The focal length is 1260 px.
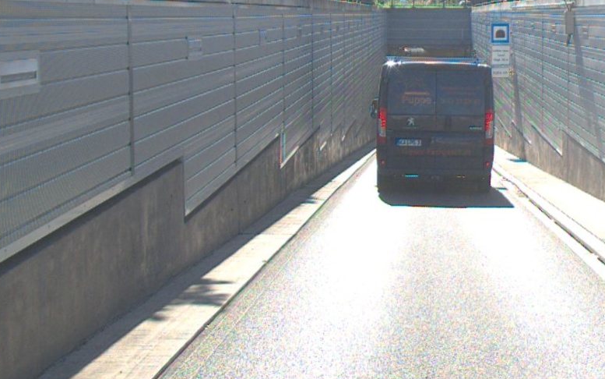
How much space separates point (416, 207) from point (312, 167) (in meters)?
4.74

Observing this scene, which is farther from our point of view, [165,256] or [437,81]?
[437,81]

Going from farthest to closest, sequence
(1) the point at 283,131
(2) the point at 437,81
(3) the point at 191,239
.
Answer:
(2) the point at 437,81 → (1) the point at 283,131 → (3) the point at 191,239

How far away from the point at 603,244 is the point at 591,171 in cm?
730

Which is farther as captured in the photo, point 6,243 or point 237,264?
point 237,264

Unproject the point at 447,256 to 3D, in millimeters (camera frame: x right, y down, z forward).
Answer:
(1448, 648, 12604)

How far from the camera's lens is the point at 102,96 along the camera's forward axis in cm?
811

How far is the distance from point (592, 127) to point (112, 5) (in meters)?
13.6

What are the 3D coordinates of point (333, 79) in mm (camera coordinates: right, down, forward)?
(717, -2416, 29272)

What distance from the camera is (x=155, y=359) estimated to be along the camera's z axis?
746 cm

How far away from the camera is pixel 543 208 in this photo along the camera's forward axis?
18686 millimetres

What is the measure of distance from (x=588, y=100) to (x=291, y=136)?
5.11 m

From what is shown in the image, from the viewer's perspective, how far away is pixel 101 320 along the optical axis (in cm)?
816

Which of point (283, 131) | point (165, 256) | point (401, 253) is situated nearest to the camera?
point (165, 256)

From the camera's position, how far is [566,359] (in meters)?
7.44

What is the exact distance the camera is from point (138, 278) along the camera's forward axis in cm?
916

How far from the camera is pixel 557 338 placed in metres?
8.26

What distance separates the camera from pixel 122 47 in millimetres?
8639

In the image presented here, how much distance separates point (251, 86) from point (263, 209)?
5.53 feet

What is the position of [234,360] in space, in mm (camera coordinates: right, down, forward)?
(-386, 953, 7582)

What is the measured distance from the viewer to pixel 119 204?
8645 millimetres

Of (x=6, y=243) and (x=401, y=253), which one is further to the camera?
(x=401, y=253)

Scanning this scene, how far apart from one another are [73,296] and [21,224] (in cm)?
107
